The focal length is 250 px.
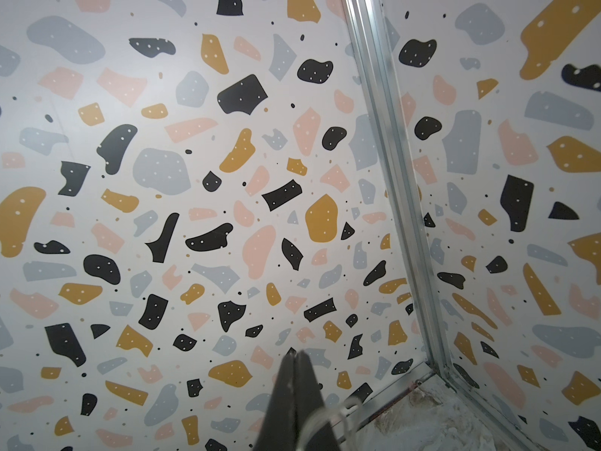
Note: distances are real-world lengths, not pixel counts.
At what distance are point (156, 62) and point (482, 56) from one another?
335 mm

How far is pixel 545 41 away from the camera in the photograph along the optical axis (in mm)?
201

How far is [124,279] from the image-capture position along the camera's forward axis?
30.9 cm

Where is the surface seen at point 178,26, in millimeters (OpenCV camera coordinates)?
(-135, -205, 275)

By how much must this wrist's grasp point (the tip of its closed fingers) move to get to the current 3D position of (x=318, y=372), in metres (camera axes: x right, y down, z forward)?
(0.032, 0.181, 0.333)

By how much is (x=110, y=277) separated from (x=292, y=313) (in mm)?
244

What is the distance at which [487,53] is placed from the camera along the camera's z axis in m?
0.24

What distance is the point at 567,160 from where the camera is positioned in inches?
8.53

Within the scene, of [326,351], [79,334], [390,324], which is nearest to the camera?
[79,334]

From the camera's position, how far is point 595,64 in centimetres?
18.3

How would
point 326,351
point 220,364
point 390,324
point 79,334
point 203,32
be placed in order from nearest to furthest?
1. point 203,32
2. point 79,334
3. point 220,364
4. point 326,351
5. point 390,324

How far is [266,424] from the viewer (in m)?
0.06

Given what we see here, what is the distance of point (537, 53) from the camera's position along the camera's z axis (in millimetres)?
207

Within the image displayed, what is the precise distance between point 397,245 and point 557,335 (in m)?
0.20

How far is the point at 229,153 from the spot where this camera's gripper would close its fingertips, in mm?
274

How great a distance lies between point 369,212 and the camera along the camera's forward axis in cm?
39.7

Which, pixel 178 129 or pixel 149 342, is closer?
pixel 178 129

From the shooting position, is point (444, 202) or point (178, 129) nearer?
point (178, 129)

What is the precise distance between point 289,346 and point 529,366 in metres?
0.32

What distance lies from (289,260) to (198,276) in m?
0.13

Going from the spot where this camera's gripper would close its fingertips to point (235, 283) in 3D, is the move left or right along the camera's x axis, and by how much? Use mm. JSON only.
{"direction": "left", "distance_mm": 90}

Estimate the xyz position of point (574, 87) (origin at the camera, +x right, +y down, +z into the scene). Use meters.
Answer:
(0.209, -0.098, 0.196)

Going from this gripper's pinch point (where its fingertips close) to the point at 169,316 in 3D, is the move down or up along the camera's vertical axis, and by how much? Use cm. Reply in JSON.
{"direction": "down", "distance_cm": 6.3}

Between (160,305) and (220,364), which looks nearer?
(160,305)

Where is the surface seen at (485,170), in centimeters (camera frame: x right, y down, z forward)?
(20.5, -5.7, 28.4)

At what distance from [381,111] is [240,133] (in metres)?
0.19

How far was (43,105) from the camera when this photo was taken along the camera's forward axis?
0.835 feet
